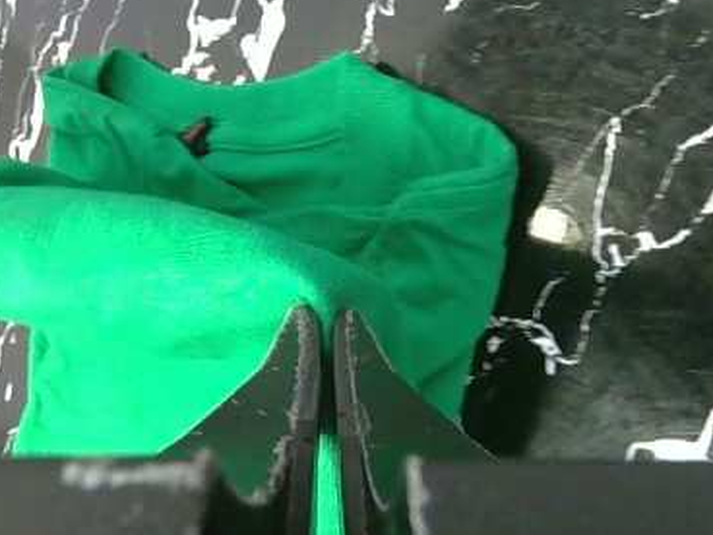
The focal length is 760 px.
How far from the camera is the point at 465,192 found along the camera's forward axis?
208 millimetres

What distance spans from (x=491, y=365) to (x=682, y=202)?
6.9 cm

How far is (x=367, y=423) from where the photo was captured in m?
0.090

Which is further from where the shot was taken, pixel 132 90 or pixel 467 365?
pixel 132 90

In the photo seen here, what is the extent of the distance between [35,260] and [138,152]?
0.100m

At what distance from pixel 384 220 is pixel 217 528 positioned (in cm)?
18.8

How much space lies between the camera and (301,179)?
25.4cm

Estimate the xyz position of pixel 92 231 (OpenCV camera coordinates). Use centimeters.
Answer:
(-6.9, -0.9, 19.7)

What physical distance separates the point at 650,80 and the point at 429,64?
0.221ft

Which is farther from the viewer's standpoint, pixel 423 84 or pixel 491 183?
pixel 423 84

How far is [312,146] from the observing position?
253mm

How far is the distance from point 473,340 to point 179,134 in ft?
0.468

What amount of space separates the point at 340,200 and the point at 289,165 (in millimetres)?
24

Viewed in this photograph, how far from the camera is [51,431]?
13.35 inches

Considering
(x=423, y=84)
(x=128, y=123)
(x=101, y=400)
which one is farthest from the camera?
(x=101, y=400)

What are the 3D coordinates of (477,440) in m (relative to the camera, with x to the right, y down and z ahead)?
(0.035, 0.050, 0.222)

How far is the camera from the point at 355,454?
8.1 cm

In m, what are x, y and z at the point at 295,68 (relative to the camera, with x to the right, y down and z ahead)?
(-0.022, -0.070, 0.265)

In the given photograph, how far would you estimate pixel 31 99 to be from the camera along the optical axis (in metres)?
0.380

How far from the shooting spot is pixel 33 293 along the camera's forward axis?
20.8 cm

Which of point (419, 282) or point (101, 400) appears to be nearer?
point (419, 282)

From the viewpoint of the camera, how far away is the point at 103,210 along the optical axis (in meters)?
0.198

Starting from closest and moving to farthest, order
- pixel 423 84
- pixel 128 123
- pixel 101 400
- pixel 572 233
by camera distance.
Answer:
pixel 572 233, pixel 423 84, pixel 128 123, pixel 101 400
